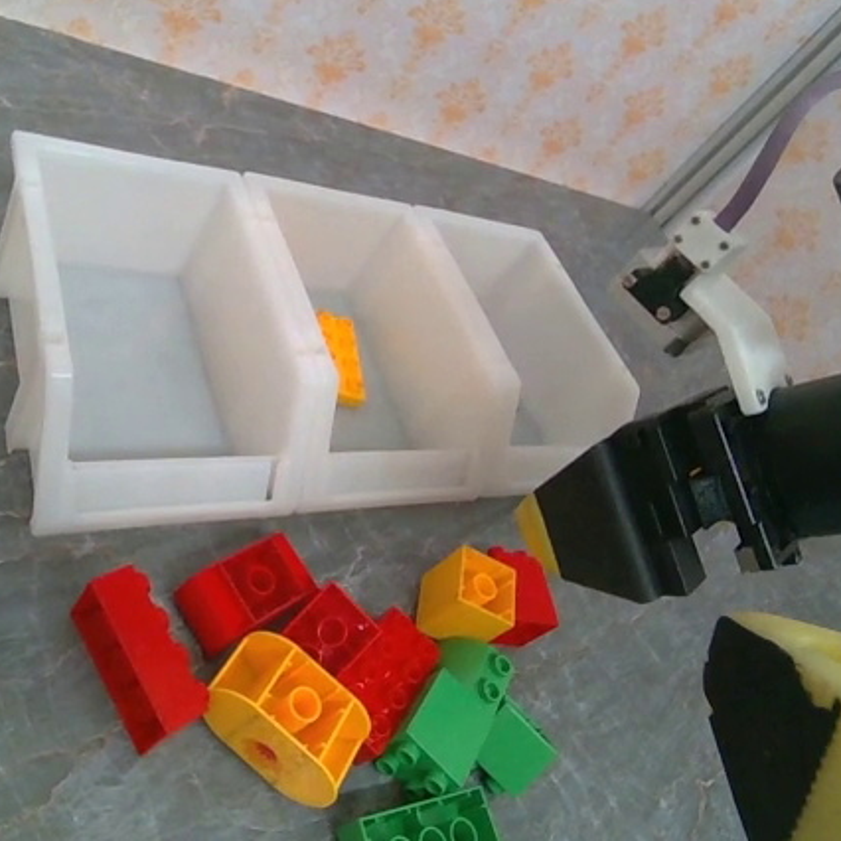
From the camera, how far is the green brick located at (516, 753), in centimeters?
34.6
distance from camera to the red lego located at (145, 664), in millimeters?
286
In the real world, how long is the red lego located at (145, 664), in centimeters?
6.3
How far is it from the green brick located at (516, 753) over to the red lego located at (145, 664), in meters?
0.176
